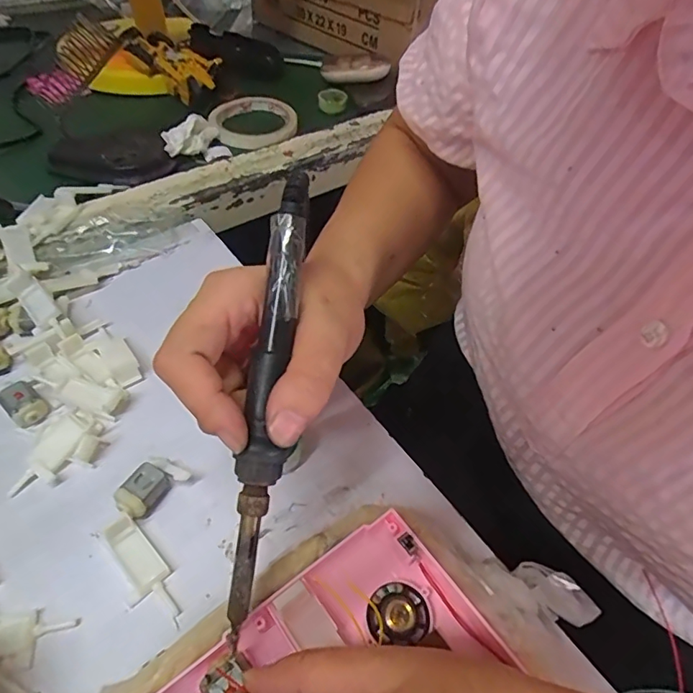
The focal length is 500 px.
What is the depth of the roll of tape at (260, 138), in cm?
54.9
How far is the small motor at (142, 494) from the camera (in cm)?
28.0
